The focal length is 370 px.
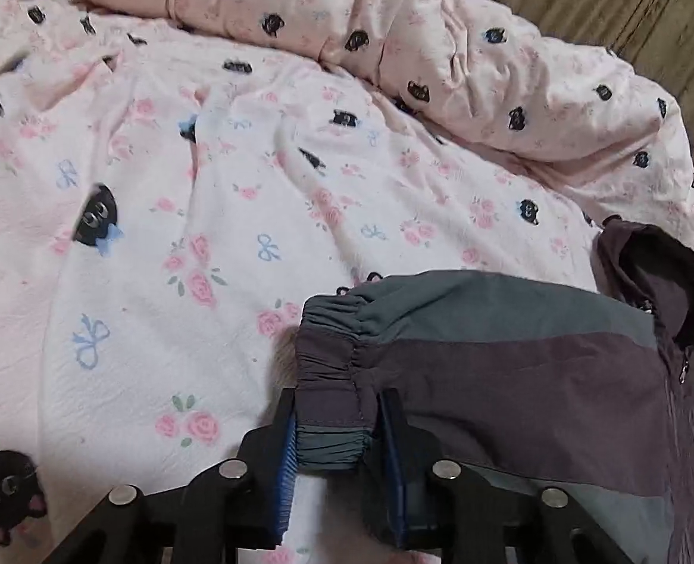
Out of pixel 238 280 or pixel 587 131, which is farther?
pixel 587 131

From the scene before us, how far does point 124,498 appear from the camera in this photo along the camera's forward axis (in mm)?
58

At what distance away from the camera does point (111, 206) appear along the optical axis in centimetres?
12.6

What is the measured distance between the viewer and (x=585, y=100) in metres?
0.341

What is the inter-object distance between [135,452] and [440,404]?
10.2cm

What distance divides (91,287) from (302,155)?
174 mm

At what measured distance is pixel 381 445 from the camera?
97mm

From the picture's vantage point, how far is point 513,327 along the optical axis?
15.0cm

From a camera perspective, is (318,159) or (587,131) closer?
(318,159)

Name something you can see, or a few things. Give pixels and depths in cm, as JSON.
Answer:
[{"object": "bunched duvet", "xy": [393, 12], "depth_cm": 34.0}]

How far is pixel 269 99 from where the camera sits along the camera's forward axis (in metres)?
0.282

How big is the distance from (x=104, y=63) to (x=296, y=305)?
9.25 inches

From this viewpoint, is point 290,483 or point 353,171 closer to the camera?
point 290,483

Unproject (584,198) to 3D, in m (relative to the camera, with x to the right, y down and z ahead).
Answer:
(0.330, -0.121, 0.424)

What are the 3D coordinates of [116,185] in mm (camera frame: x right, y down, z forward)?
(-103, -45, 137)

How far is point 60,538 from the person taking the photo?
5.6cm

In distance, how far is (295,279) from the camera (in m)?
0.165

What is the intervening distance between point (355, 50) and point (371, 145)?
17.1cm
